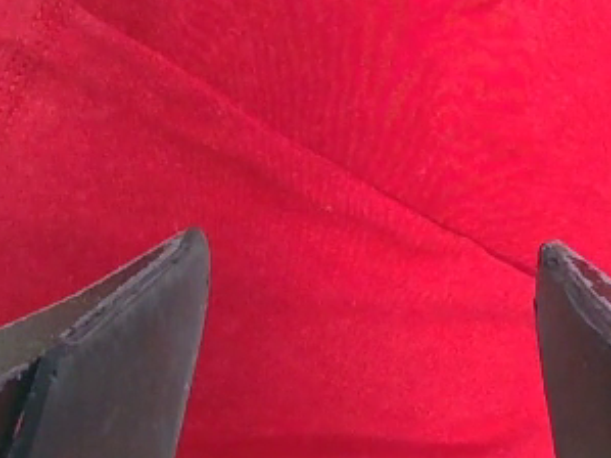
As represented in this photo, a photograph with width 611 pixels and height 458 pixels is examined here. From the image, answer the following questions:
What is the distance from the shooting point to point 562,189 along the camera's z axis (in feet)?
1.196

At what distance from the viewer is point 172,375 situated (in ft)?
0.441

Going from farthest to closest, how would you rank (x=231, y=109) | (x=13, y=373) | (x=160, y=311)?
1. (x=231, y=109)
2. (x=160, y=311)
3. (x=13, y=373)

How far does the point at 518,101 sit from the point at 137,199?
0.170 metres

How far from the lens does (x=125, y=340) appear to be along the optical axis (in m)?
0.112

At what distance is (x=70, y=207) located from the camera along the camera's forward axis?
0.271 metres

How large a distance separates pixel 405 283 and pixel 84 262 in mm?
128

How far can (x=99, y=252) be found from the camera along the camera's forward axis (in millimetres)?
279

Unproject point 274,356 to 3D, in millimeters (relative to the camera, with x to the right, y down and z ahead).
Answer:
(-11, 49, 315)

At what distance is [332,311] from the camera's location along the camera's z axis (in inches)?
12.67

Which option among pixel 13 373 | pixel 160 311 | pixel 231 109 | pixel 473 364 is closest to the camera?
pixel 13 373

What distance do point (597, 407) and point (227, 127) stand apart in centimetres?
20.4

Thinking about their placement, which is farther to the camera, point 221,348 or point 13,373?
point 221,348

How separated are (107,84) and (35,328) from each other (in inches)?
6.85

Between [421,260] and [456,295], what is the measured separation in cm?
2.5

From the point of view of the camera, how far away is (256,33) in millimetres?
287

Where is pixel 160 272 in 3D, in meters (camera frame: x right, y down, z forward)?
(-0.022, 0.006, 0.126)

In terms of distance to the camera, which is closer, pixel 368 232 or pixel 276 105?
pixel 276 105

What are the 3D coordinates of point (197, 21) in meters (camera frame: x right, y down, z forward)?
(-0.037, -0.072, 0.277)

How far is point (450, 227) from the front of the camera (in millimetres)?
341

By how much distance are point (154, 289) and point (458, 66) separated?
0.772 feet

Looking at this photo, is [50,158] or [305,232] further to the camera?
[305,232]

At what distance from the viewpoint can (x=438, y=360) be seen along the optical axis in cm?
34.8
